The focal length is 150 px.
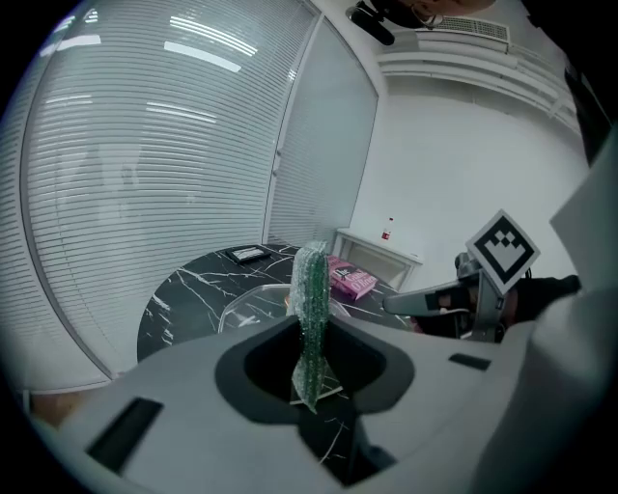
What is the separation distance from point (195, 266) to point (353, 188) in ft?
4.527

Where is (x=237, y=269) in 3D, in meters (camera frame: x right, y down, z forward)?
(-0.246, 0.081, 0.462)

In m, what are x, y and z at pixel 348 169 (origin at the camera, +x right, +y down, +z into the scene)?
(0.330, -0.660, 1.150)

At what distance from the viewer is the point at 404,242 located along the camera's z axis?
1.234 m

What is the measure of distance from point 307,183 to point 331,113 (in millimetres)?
529

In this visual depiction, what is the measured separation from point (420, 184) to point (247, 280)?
1.565 m

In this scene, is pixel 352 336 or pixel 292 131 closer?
pixel 352 336

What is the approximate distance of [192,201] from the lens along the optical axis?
44.0cm

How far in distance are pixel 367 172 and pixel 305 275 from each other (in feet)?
5.308

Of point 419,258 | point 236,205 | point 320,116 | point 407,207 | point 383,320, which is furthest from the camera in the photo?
point 407,207

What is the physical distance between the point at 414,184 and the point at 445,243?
2.021ft

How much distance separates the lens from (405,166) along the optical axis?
1.169 meters

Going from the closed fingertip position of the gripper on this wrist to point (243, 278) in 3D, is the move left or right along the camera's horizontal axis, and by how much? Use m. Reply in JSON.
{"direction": "left", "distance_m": 0.213}

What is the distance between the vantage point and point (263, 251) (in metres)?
0.613

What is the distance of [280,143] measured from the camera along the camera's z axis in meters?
0.613

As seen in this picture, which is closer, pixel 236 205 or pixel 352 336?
pixel 352 336

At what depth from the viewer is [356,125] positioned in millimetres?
1010

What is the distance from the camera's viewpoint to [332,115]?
786mm

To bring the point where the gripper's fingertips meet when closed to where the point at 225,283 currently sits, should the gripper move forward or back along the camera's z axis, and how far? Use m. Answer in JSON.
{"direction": "forward", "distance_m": 0.273}

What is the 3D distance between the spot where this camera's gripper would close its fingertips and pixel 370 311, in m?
0.368

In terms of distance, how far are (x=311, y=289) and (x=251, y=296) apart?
0.320 meters

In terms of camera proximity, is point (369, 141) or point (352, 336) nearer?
point (352, 336)

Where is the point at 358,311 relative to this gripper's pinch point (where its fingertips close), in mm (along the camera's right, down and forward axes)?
(135, 137, 284)

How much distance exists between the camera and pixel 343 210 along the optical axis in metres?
1.338

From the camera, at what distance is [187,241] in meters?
0.471

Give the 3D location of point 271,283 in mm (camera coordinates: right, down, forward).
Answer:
(-117, 116, 438)

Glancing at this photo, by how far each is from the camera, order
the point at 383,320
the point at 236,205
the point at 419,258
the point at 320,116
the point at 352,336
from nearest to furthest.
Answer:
the point at 352,336
the point at 383,320
the point at 236,205
the point at 320,116
the point at 419,258
